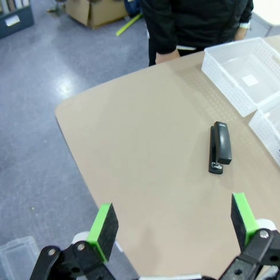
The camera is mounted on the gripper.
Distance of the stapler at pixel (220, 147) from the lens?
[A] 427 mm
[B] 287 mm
A
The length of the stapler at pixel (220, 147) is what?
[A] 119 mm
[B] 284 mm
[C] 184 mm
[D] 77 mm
A
